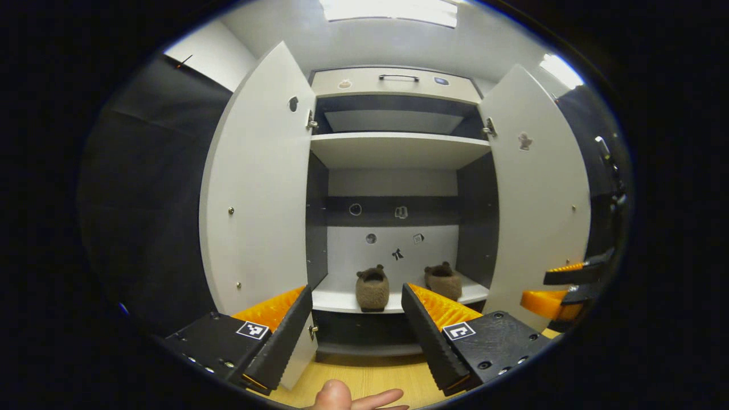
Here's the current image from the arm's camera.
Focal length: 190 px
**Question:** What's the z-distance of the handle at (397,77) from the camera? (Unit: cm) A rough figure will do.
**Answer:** Its depth is about 39 centimeters.

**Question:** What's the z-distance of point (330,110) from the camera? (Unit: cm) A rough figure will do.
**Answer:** Its depth is about 49 centimeters.

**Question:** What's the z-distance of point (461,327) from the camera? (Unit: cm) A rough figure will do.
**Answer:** Its depth is about 6 centimeters.

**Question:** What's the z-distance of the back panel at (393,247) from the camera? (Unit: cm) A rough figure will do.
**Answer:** Its depth is about 63 centimeters.

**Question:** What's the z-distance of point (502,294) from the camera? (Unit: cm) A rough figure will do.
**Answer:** Its depth is about 30 centimeters.

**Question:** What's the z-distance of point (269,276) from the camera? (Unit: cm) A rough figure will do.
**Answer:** Its depth is about 23 centimeters.

